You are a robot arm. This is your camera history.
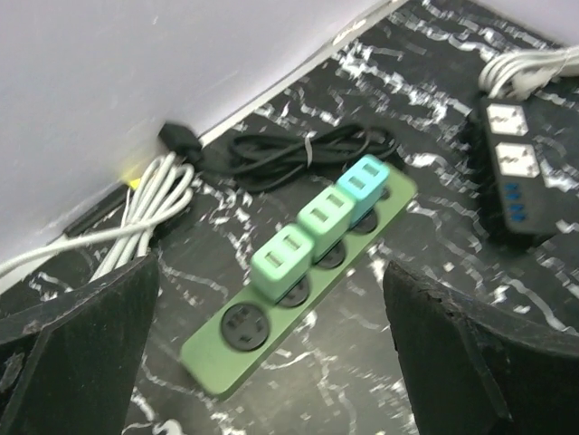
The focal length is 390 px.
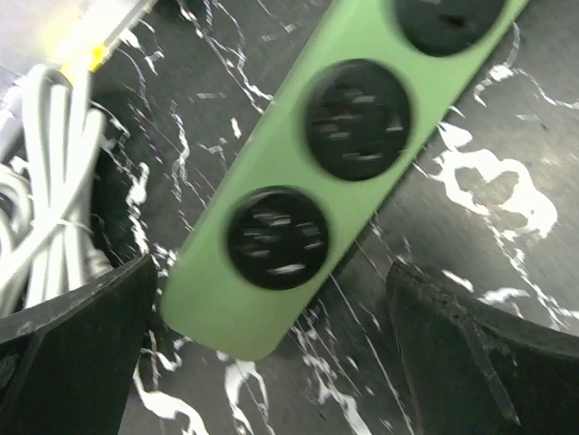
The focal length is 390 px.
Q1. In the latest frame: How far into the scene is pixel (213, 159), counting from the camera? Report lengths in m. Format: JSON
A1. {"estimate_m": 0.185}

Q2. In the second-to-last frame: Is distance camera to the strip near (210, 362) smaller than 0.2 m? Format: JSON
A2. {"estimate": false}

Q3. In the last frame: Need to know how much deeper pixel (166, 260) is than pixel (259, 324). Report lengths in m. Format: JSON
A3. {"estimate_m": 0.051}

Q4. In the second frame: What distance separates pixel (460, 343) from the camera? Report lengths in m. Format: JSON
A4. {"estimate_m": 0.090}

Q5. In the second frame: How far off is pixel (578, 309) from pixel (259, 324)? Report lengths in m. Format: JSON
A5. {"estimate_m": 0.108}

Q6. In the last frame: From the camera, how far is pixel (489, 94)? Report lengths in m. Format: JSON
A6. {"estimate_m": 0.147}

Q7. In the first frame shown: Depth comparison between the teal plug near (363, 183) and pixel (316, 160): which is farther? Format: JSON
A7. {"estimate": "pixel (316, 160)"}

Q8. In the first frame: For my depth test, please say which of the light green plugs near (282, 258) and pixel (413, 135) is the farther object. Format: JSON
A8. {"estimate": "pixel (413, 135)"}

